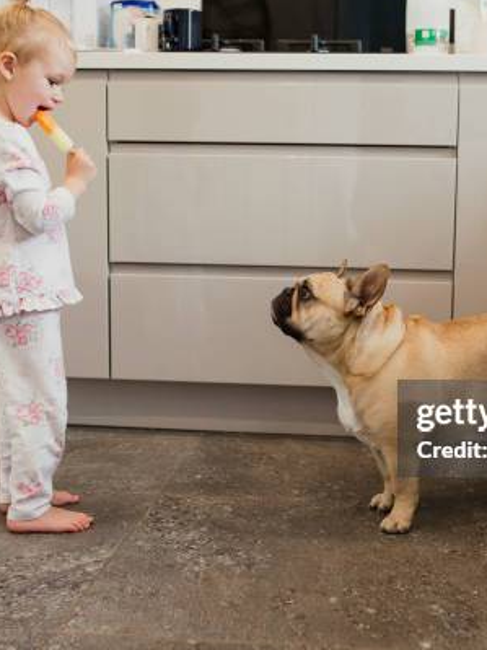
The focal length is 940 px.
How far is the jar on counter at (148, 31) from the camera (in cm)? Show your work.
Opposite edges: (146, 14), (146, 52)
True size ≈ 11.9 cm
Apparent size = 52 - 14 = 38 px
Distance = focal length * true size / apparent size = 940 * 11.9 / 38 = 294.4 cm
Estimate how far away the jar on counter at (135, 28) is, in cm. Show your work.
Opposite edges: (135, 0), (135, 50)
True size ≈ 16.3 cm
Apparent size = 50 - 0 = 50 px
Distance = focal length * true size / apparent size = 940 * 16.3 / 50 = 306.4 cm
